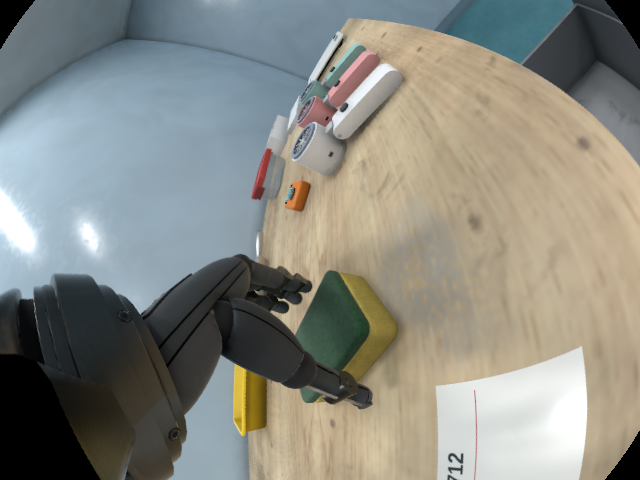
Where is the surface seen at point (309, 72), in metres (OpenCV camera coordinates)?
(-0.095, -1.516, 1.638)

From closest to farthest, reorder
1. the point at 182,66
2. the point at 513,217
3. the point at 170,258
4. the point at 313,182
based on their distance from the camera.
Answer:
the point at 513,217 < the point at 313,182 < the point at 170,258 < the point at 182,66

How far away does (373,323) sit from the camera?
0.393 feet

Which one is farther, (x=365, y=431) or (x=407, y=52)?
(x=407, y=52)

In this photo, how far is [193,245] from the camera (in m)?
0.564

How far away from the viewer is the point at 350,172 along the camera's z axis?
0.792ft

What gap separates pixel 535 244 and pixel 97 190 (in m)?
0.911

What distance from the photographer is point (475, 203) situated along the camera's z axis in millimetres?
99

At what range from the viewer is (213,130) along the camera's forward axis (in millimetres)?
827

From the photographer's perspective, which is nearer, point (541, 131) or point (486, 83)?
point (541, 131)

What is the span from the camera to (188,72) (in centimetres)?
99.2

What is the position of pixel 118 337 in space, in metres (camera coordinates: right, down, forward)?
(-0.040, 0.020, 0.029)

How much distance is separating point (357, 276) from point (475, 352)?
0.342ft

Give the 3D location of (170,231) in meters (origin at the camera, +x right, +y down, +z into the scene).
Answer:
(-0.429, -0.024, 0.545)

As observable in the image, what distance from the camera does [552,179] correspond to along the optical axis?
5.8 cm

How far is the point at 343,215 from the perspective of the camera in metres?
0.233

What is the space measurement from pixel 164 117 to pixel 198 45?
1.366 meters

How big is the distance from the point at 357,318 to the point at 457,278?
5.9 centimetres

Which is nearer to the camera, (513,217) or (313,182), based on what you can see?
(513,217)

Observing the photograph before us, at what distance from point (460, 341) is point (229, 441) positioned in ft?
1.875

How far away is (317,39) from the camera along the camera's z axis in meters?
1.365

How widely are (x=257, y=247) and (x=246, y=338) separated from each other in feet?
1.541

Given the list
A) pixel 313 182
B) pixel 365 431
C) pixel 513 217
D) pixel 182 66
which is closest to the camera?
pixel 513 217
